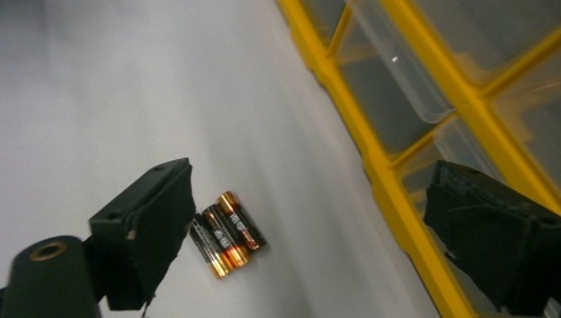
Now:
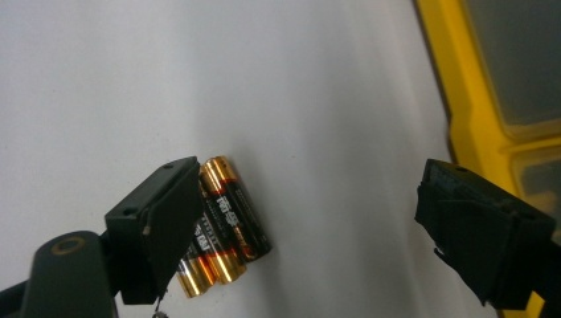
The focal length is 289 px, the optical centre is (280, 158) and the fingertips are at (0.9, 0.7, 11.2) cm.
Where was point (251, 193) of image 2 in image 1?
[250, 210]
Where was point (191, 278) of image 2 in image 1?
[218, 265]
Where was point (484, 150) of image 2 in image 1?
[379, 169]
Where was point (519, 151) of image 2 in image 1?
[396, 167]
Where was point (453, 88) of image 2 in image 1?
[357, 137]
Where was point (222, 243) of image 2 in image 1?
[235, 241]
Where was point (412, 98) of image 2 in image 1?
[337, 146]
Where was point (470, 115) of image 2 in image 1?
[368, 151]
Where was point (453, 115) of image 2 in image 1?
[362, 153]
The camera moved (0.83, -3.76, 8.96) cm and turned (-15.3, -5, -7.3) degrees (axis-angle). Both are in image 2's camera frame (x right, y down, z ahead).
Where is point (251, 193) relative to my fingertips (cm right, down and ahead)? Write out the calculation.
Same point in image 1: (250, 210)
Lens distortion: small
Without the rotation = (250, 210) rotated by (15.3, 5, 7.3) degrees = (274, 130)
Shift in y = 130 − 193 = -63 px
Pixels from centre = 130 − 158 = -28 px
Depth = (focal length × move down − pixels from centre × move ahead) / shift = (289 × (-3.76) − (-28) × 8.96) / (-63) = (-1086.64 − (-250.88)) / (-63) = -835.76 / (-63) = 13.3 cm
Right of the camera = (x − centre x) × depth / focal length = (251 − 280) × 13.3 / 289 = -1.3 cm
Down from the camera = (y − centre y) × depth / focal length = (193 − 158) × 13.3 / 289 = 1.6 cm
Offset = (right, down, depth) − fingertips = (-1.3, 1.6, 13.3) − (0.9, 0.7, 11.2) = (-2.2, 0.9, 2.1) cm
Is that point where the fingertips would close? no
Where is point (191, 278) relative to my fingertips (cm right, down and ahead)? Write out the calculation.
Same point in image 1: (218, 265)
Lens distortion: small
Without the rotation = (218, 265) rotated by (15.3, 5, 7.3) degrees = (239, 176)
Shift in y = 176 − 278 = -102 px
Pixels from centre = 176 − 158 = 18 px
Depth = (focal length × move down − pixels from centre × move ahead) / shift = (289 × (-3.76) − 18 × 8.96) / (-102) = (-1086.64 − 161.28) / (-102) = -1247.92 / (-102) = 12.2 cm
Right of the camera = (x − centre x) × depth / focal length = (191 − 280) × 12.2 / 289 = -3.8 cm
Down from the camera = (y − centre y) × depth / focal length = (278 − 158) × 12.2 / 289 = 5.1 cm
Offset = (right, down, depth) − fingertips = (-3.8, 5.1, 12.2) − (0.9, 0.7, 11.2) = (-4.7, 4.4, 1.0) cm
Is that point where the fingertips would close? no
